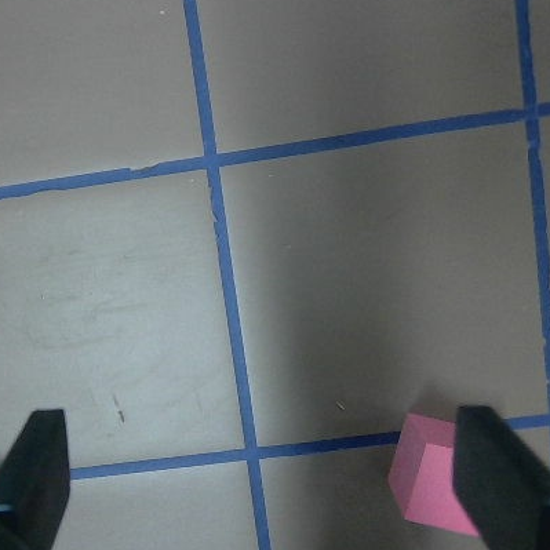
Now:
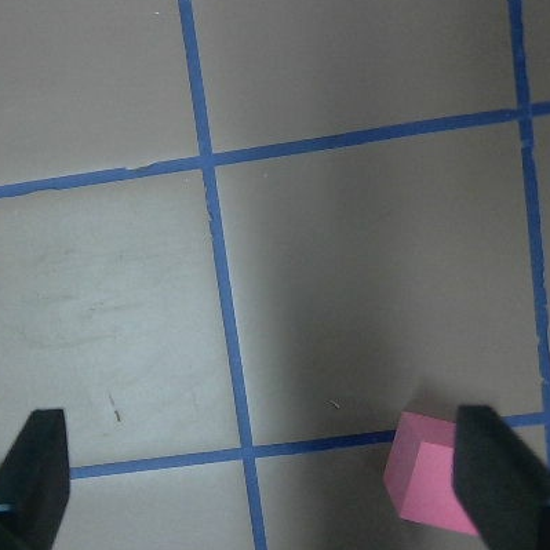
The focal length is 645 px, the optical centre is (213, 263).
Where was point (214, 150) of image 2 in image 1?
[219, 151]
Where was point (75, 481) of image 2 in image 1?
[77, 482]
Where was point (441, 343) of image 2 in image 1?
[447, 345]
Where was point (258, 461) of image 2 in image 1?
[262, 462]
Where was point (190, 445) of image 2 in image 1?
[194, 446]
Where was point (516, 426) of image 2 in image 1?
[520, 428]
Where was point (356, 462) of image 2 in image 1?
[360, 463]
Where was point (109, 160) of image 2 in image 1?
[113, 160]
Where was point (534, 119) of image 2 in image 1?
[540, 119]
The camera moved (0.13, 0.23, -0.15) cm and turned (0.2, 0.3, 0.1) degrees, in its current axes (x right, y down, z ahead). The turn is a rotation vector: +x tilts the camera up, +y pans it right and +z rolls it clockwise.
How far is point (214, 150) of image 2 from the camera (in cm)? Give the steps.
In image 1: (219, 151)
Lens distortion: small
Corrected for the turn = (219, 151) rotated by (-0.2, -0.3, -0.1) degrees = (215, 153)
Disparity in y = 153 - 150 = 3 px, too small to triangulate
Depth ≈ 49.5 cm
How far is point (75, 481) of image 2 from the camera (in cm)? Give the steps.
In image 1: (77, 482)
Lens distortion: small
Corrected for the turn = (77, 482) rotated by (-0.2, -0.3, -0.1) degrees = (74, 485)
Disparity in y = 485 - 481 = 4 px, too small to triangulate
Depth ≈ 53.5 cm
